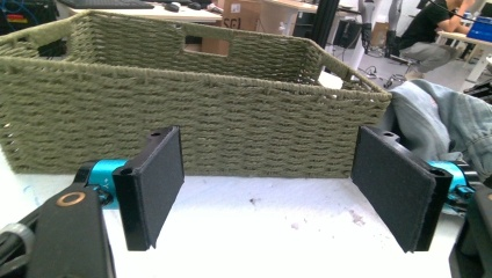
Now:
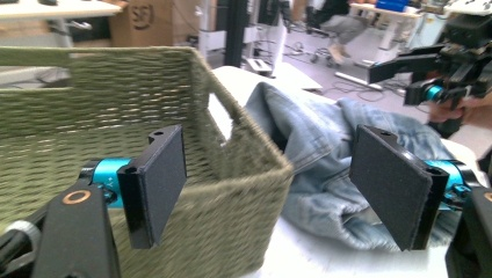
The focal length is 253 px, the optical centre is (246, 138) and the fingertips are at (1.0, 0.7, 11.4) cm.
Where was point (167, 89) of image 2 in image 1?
[284, 68]
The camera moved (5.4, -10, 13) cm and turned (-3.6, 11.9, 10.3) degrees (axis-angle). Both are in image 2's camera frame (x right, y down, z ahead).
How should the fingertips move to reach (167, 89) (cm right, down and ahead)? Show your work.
Same point in image 1: (284, 68)
Lens distortion: small
Corrected for the turn = (284, 68) rotated by (3.6, -11.9, -10.3) degrees = (217, 50)
Parallax in x = 217 - 167 = 50 px
Pixels from centre = 217 - 246 = -29 px
Depth = (focal length × move right - pixels from centre × move ahead) / parallax = (253 × 5.4 - (-29) × 13) / 50 = (1366.2 - (-377)) / 50 = 1743.2 / 50 = 34.9 cm
Right of the camera = (x - centre x) × depth / focal length = (167 - 246) × 34.9 / 253 = -10.9 cm
Down from the camera = (y - centre y) × depth / focal length = (89 - 138) × 34.9 / 253 = -6.8 cm
Offset = (right, down, depth) - fingertips = (-10.9, -6.8, 34.9) - (1.0, 0.7, 11.4) = (-11.9, -7.5, 23.5) cm
Between the fingers? no
